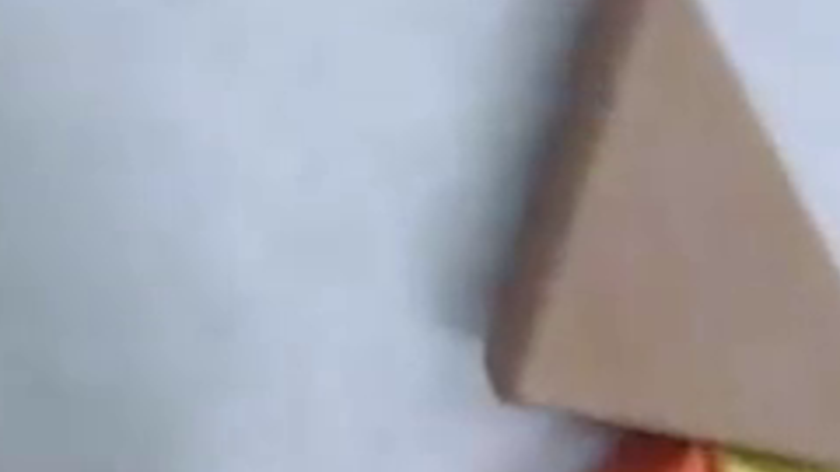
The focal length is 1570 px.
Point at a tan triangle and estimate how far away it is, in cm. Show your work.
Position in the image: (666, 239)
Edge pixels: (487, 356), (796, 193)
Size in pixels = √((796 − 487)² + (356 − 193)²) = 349 px
Physical size ≈ 2.4 cm
Depth = focal length × physical size ÷ size in pixels = 1570 × 2.4 ÷ 349 = 10.8 cm
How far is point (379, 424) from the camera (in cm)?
12.4
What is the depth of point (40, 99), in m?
0.113
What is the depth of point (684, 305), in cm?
10.9
